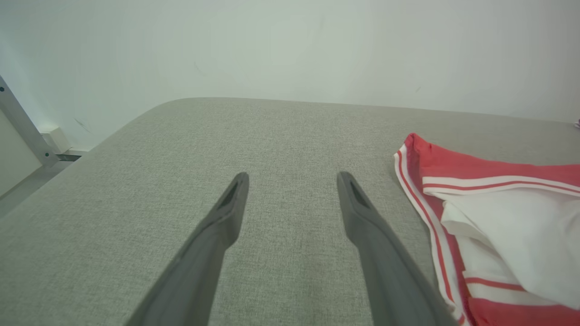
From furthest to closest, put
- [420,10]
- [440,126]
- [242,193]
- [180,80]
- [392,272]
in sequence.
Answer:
[180,80] > [420,10] > [440,126] > [242,193] > [392,272]

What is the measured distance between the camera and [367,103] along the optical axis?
1.979 feet

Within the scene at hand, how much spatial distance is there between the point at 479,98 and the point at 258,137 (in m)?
0.627

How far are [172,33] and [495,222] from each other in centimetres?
70.4

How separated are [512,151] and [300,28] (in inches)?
18.95

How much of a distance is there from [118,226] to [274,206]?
144mm

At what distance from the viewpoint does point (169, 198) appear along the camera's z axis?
0.720 ft

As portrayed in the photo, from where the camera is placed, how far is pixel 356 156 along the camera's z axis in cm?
26.7

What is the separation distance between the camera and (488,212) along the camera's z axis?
6.99 inches

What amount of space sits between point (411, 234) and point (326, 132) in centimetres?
17.7

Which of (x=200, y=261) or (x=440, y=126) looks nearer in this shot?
(x=200, y=261)

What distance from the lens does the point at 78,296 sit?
14.9 centimetres

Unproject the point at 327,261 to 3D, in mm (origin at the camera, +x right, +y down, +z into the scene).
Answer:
(28, 69, 172)

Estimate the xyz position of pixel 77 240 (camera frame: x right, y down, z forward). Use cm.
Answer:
(-18.7, 5.9, 18.3)

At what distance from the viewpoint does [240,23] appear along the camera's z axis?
517 mm

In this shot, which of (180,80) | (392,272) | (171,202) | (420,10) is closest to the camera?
(392,272)

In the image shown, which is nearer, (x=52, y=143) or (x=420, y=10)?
(x=420, y=10)

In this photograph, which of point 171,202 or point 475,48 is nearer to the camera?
point 171,202

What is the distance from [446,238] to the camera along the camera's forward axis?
0.181 m

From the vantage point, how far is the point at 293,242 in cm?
18.3

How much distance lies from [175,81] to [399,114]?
57.5 cm

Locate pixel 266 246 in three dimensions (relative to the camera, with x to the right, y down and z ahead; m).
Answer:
(-0.021, 0.061, 0.181)

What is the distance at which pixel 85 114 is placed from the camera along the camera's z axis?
677mm
